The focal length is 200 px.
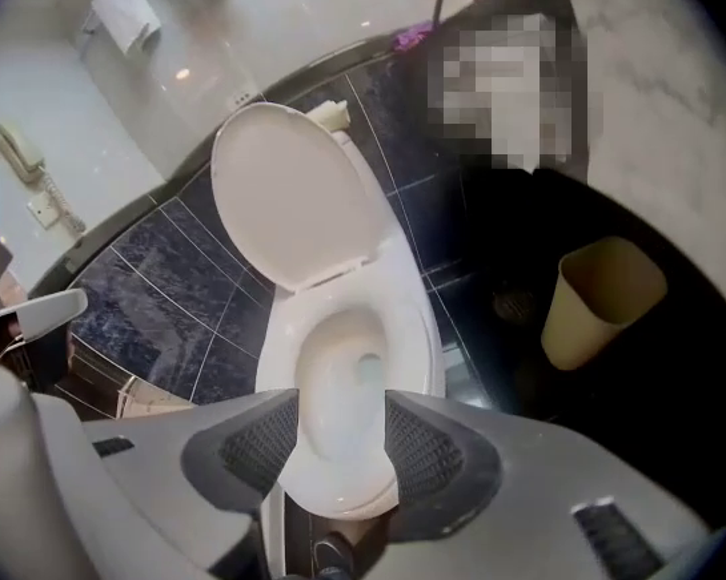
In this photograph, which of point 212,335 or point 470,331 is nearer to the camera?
point 212,335

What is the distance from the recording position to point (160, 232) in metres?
0.440

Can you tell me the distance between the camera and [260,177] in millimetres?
386

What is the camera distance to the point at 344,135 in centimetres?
43.1

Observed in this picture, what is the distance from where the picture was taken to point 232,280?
0.701 metres

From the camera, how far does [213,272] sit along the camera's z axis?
622 mm

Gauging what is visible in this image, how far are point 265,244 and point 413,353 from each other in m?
0.420

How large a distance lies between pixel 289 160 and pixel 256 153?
81 millimetres

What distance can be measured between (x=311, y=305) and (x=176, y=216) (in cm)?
60.1

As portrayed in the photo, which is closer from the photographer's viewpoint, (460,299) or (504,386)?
(504,386)

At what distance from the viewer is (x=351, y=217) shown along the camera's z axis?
17.31 inches

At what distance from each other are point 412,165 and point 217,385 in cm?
92.7

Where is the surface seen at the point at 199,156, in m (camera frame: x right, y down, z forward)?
(-0.520, -0.441, 0.458)

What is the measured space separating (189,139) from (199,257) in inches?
15.92

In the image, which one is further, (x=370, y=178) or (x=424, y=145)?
(x=424, y=145)

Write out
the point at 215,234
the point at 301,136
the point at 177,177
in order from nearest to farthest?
the point at 301,136
the point at 177,177
the point at 215,234

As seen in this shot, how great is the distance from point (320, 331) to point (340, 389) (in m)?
0.165

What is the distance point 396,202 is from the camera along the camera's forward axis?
67.9 cm

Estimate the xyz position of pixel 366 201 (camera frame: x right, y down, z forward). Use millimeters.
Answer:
(11, -194, 420)

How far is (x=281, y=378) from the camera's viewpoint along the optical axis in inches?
14.82

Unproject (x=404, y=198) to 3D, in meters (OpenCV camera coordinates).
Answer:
(0.149, -0.320, 0.671)

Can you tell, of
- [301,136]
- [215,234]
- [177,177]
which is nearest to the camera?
[301,136]

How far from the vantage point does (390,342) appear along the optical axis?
335 mm
